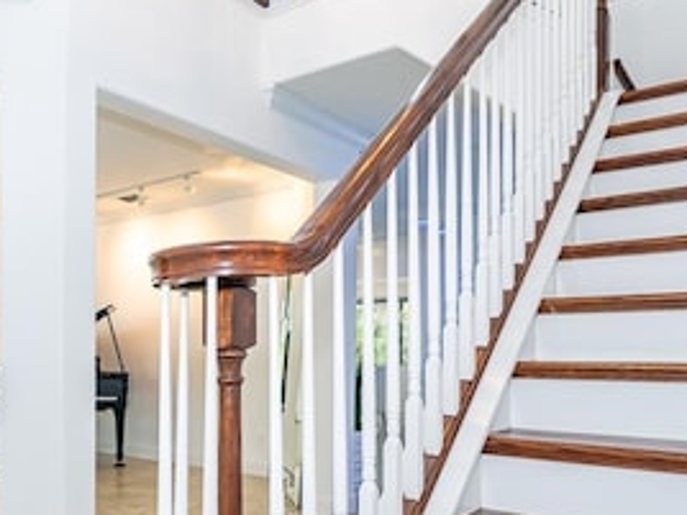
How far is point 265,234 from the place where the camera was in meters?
6.14

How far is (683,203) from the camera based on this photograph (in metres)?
2.59

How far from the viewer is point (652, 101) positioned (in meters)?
3.48

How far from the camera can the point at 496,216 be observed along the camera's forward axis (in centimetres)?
222

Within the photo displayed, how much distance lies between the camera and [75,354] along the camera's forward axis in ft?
8.86

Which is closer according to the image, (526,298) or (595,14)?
(526,298)

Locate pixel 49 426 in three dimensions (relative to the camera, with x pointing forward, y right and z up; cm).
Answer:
(258, -117, -67)

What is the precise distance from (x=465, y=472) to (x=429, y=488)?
0.10 metres

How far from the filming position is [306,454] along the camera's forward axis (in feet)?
4.23

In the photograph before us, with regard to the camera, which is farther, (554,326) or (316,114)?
(316,114)

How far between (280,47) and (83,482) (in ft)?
8.59

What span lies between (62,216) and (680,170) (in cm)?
224

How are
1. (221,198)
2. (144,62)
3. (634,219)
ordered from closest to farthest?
1. (634,219)
2. (144,62)
3. (221,198)

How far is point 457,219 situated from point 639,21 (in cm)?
324

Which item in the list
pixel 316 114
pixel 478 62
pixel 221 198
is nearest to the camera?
pixel 478 62

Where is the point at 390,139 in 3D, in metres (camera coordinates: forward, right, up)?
(1.56, 0.08, 0.23)

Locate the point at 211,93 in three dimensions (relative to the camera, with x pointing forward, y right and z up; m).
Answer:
(3.70, -0.70, 0.83)

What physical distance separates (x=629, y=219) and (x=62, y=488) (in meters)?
2.25

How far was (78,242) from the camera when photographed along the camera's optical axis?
2771 mm

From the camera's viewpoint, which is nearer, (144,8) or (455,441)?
(455,441)

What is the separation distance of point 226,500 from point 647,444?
1076 mm

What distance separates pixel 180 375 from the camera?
1.21 meters

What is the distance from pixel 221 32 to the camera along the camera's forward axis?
12.5 feet
